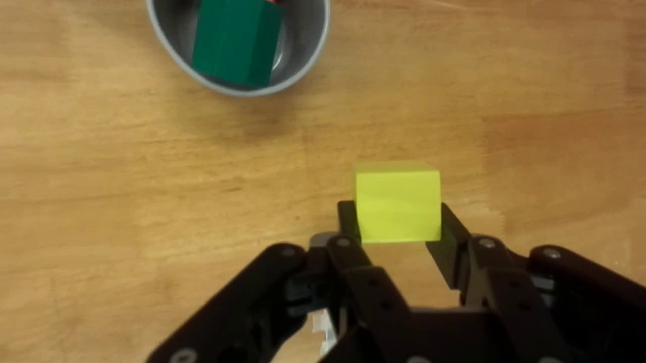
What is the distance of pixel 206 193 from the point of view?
0.239 m

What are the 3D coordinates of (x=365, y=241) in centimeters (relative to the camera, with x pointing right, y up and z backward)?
(1.7, -2.5, -15.7)

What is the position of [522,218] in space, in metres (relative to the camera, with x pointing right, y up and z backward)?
(0.167, -0.029, -0.312)

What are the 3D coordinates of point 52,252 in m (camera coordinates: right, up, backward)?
(-0.160, -0.041, -0.218)

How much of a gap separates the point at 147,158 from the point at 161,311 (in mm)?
99

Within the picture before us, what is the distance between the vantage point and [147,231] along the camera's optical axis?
23.1cm

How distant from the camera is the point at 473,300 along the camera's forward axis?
0.112 meters

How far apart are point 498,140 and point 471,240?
200mm

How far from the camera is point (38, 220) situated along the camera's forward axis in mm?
214

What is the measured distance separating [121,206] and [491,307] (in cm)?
21.3

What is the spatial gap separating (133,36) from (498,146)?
10.69 inches

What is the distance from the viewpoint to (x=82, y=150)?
0.217 metres

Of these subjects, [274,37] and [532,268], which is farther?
[274,37]

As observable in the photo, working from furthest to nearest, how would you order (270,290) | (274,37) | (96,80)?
1. (96,80)
2. (274,37)
3. (270,290)

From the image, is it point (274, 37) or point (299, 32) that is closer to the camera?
point (274, 37)

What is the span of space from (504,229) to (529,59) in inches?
5.48

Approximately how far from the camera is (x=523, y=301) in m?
0.090

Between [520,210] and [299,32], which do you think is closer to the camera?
[299,32]

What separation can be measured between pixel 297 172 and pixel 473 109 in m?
0.148

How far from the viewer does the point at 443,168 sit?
28.7 cm

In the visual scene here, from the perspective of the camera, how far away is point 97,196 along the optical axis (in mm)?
222

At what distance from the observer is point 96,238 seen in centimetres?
22.4

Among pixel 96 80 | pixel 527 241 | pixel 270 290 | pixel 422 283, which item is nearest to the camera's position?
pixel 270 290
